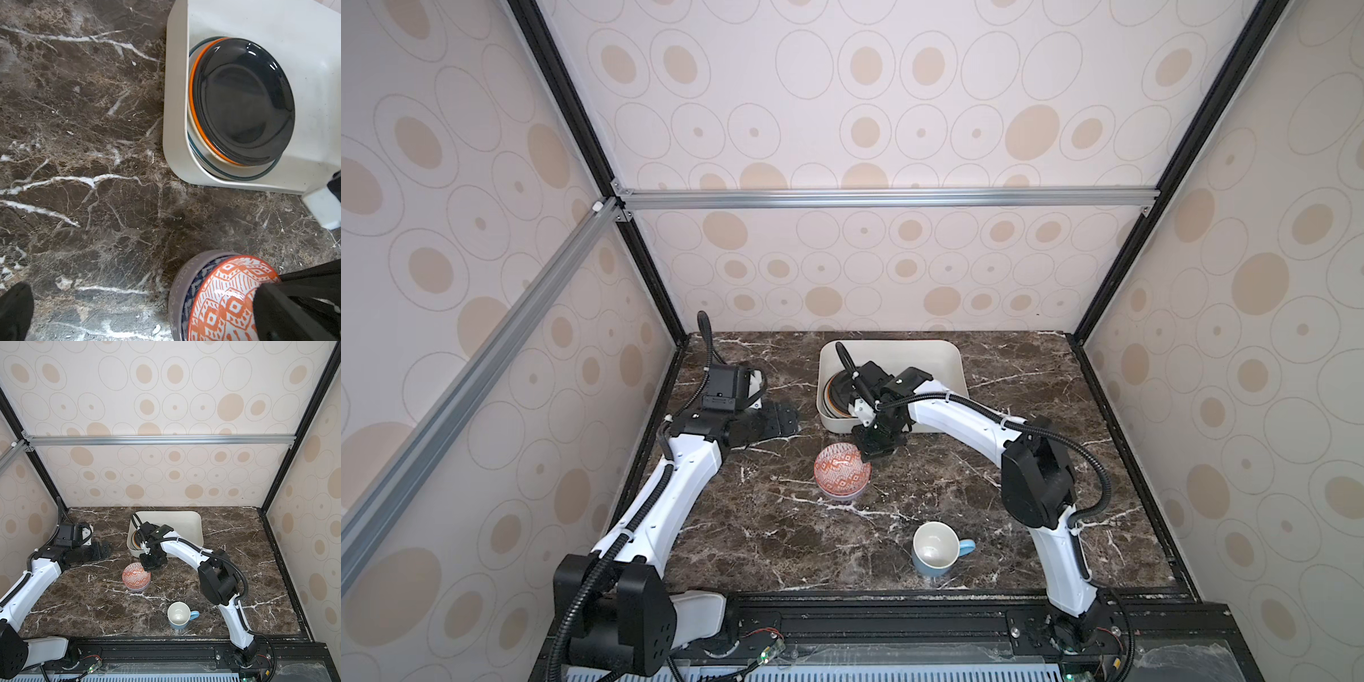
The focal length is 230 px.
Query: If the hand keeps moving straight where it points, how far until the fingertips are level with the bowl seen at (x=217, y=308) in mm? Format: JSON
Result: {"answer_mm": 65}
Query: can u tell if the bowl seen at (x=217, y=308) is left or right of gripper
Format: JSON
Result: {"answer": "right"}
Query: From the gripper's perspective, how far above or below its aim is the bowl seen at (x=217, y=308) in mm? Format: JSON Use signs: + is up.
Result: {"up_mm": -106}
